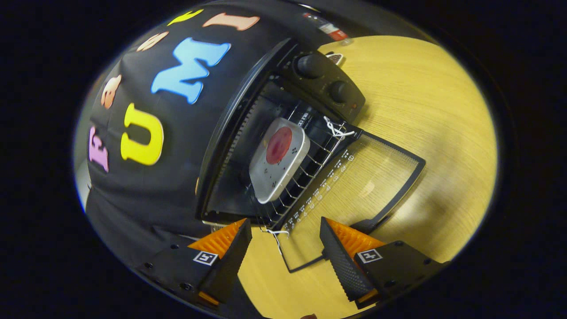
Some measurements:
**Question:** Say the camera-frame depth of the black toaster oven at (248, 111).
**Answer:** around 14.4 cm

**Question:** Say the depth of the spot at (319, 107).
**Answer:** around 17.8 cm

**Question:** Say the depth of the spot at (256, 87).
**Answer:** around 13.3 cm

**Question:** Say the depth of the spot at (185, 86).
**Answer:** around 39.0 cm

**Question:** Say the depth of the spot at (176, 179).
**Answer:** around 53.0 cm

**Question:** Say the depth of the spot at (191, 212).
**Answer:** around 61.8 cm

